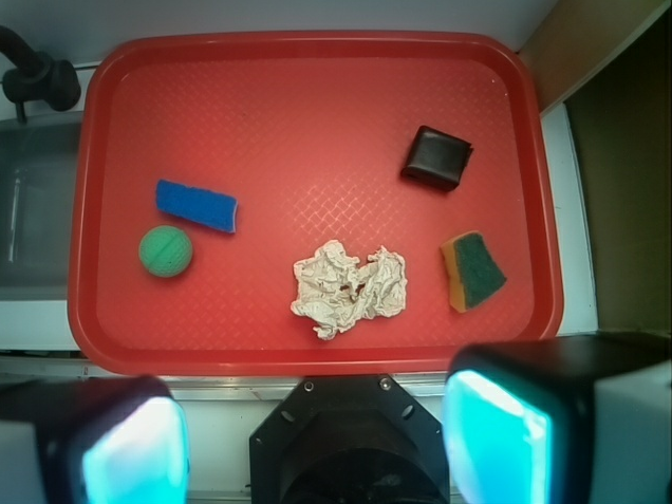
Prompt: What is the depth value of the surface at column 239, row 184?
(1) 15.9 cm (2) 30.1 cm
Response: (2)

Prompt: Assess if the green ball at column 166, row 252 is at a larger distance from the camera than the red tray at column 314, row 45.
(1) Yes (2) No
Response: (2)

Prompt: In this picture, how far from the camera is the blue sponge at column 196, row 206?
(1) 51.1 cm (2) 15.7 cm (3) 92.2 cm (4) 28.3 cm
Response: (4)

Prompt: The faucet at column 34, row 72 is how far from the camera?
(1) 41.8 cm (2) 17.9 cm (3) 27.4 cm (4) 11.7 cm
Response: (3)

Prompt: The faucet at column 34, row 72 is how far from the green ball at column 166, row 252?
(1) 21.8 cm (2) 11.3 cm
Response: (1)

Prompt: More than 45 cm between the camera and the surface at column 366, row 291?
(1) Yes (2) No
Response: (2)

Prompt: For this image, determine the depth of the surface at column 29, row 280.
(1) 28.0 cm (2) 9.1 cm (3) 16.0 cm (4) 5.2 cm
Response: (1)

